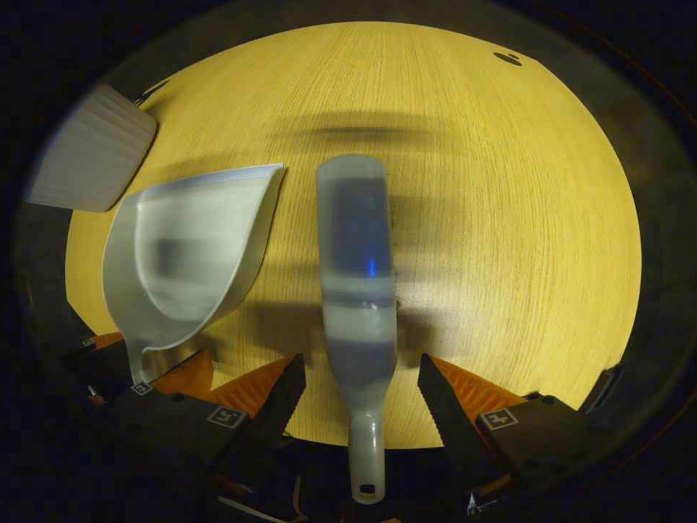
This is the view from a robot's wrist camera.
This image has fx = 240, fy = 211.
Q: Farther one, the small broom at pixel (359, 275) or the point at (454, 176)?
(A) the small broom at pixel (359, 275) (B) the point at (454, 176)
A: B
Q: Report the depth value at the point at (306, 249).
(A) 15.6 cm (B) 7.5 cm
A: A
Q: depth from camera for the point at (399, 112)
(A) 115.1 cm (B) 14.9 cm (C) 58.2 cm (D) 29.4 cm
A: B
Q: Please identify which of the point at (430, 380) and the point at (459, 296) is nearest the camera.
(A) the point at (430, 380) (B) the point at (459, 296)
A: A
